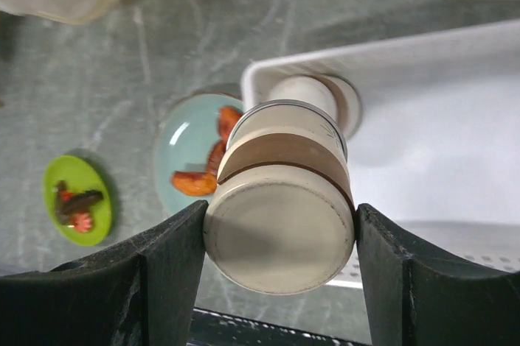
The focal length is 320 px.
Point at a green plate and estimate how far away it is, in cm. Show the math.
Pixel: (70, 169)
Edge pixels: (62, 156), (92, 244)
Apparent size = √((92 − 62)² + (244 − 156)²) = 93 px
Physical size ≈ 14.9 cm
Distance = focal length × physical size / apparent size = 320 × 14.9 / 93 = 51.3 cm
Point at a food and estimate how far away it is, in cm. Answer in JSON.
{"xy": [195, 183], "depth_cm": 40.0}
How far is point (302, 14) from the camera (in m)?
0.343
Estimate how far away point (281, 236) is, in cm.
13.3
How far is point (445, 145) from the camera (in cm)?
31.6
